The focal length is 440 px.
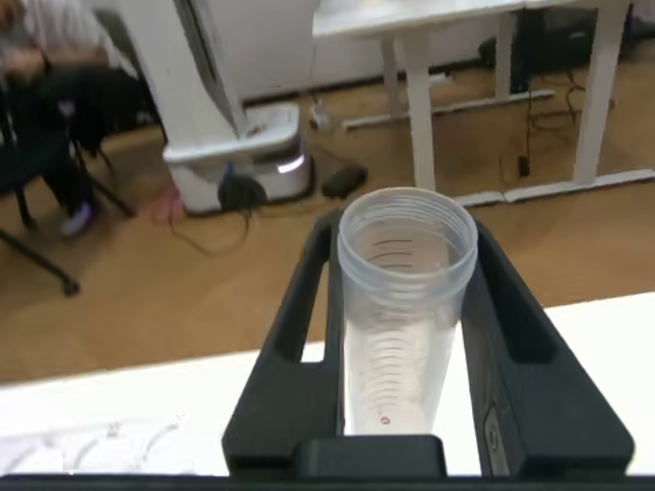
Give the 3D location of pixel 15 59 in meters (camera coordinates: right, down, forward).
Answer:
(-1.178, -0.708, 1.753)

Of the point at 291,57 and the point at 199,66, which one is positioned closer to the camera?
the point at 199,66

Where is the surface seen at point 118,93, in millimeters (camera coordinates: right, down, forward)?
(-924, -676, 2021)

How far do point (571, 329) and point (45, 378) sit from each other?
1.534 meters

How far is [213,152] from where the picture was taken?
1810mm

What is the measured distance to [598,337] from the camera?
0.975 feet

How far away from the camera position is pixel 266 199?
1934 mm

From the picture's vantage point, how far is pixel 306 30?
9.420ft

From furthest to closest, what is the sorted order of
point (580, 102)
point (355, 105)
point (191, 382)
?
point (355, 105) > point (580, 102) > point (191, 382)

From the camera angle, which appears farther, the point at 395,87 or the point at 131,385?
the point at 395,87

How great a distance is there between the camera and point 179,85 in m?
1.706

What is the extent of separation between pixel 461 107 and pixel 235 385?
2.395m

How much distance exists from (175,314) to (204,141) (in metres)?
0.735

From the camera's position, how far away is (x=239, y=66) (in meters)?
2.987

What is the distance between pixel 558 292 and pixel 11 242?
180.6 centimetres

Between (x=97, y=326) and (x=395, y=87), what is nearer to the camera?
(x=97, y=326)

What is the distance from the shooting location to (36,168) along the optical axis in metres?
1.590

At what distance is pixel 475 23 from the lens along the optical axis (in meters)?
2.858

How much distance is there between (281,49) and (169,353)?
2270 millimetres

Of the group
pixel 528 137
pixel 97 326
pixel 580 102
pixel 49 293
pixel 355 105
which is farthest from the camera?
pixel 355 105

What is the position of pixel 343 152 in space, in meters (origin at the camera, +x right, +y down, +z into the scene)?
(0.085, -0.474, 2.238)

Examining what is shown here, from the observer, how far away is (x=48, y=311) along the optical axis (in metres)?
1.655

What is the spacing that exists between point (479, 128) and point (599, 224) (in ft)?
2.968
